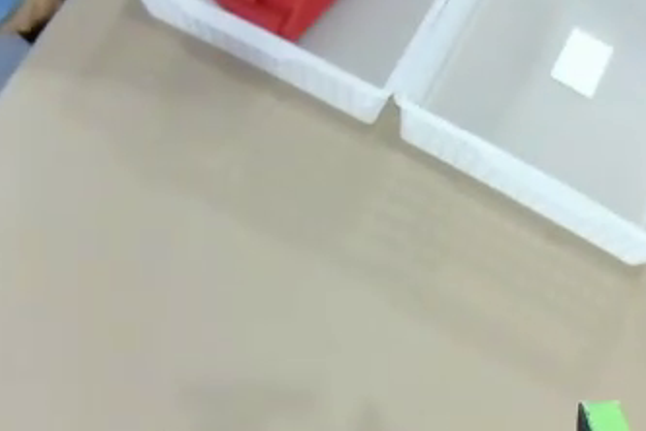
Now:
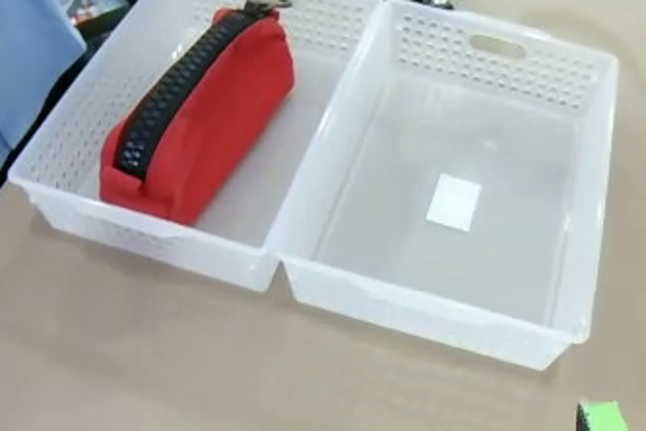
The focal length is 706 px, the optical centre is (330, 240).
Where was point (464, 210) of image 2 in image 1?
[591, 73]
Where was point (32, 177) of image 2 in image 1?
out of view
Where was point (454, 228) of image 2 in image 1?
[578, 91]
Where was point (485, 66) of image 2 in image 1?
out of view
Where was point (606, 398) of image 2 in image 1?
out of view
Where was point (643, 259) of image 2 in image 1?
out of view
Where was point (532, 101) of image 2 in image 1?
out of view
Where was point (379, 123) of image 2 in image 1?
out of view
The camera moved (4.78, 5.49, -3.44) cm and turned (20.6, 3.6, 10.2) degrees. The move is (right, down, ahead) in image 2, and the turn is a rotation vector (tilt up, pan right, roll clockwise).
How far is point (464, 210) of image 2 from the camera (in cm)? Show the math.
Same point in image 1: (591, 73)
Lens distortion: too large to triangulate
Depth by eye: about 57.0 cm
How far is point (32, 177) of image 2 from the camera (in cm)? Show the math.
Same point in image 1: out of view, so can't triangulate
Depth by eye: about 50.7 cm
